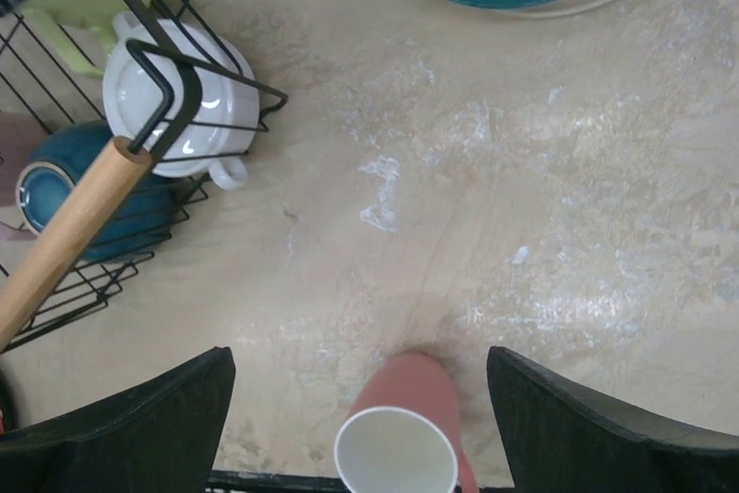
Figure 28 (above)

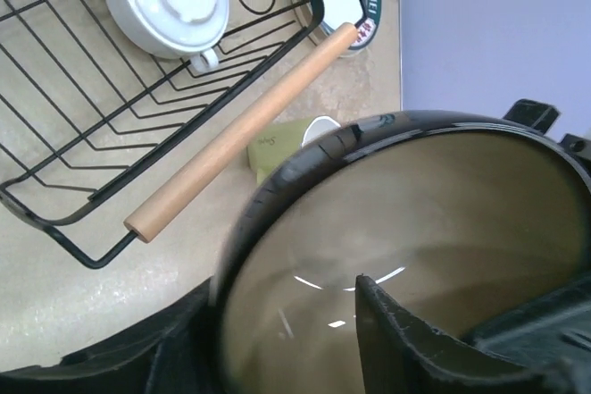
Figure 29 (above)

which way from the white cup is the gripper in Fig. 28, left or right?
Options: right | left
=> right
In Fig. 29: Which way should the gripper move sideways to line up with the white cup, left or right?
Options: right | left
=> left
